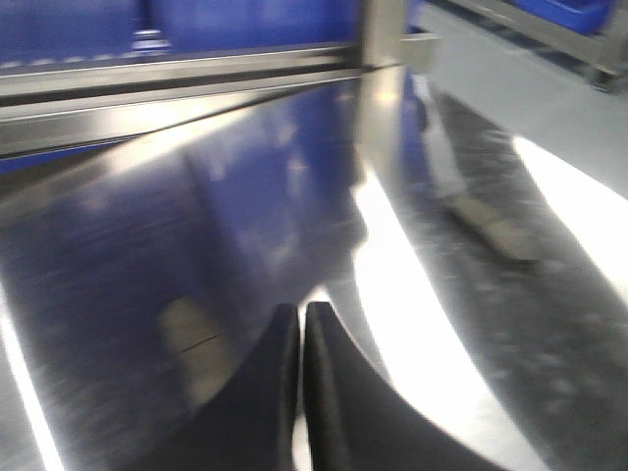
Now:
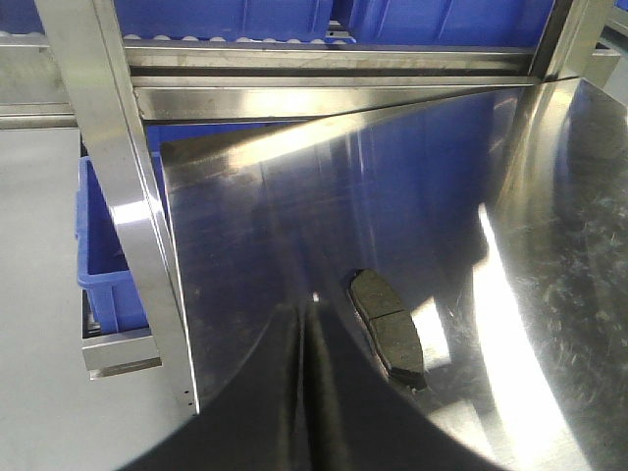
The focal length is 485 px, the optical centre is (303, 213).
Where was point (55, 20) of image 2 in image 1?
out of view
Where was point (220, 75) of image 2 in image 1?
[13, 104]
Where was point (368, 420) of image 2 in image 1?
on the gripper
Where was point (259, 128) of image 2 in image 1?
[69, 155]
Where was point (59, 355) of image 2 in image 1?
out of view
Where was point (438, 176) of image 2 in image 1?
[260, 181]
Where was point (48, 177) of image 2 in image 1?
out of view
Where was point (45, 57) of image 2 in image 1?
out of view
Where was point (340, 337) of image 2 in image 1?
on the gripper
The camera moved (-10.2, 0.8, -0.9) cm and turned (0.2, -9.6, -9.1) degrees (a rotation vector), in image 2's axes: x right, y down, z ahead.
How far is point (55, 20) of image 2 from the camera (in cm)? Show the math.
Same point in image 1: out of view, so can't triangulate
Depth by eye: about 44.7 cm
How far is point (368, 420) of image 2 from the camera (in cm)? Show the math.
Same point in image 1: it moves with the camera, so can't triangulate
Depth by eye: about 7.0 cm
